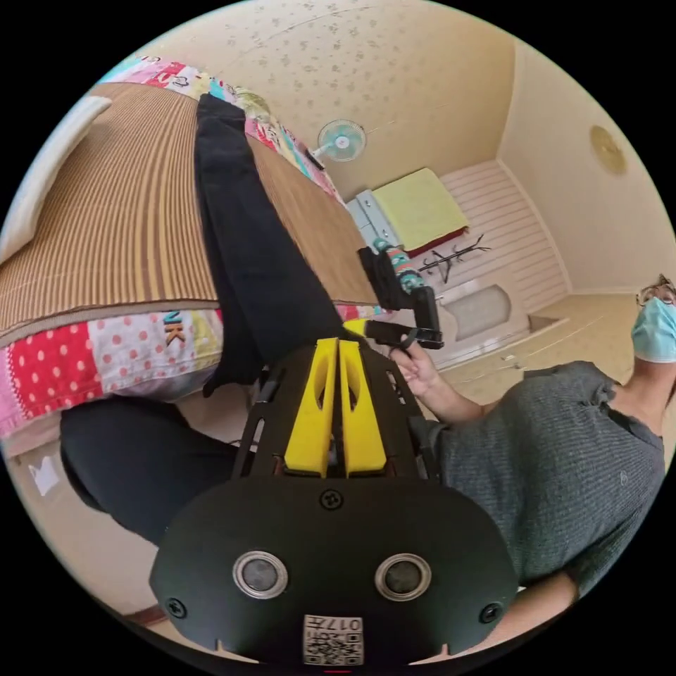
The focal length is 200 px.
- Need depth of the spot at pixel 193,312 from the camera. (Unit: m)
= 0.21
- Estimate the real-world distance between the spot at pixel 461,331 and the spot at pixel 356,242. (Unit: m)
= 2.06
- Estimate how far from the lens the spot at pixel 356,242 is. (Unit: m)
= 1.20
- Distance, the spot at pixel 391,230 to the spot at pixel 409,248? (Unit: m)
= 0.31
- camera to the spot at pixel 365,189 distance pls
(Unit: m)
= 2.13
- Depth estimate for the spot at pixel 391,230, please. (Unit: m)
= 2.17
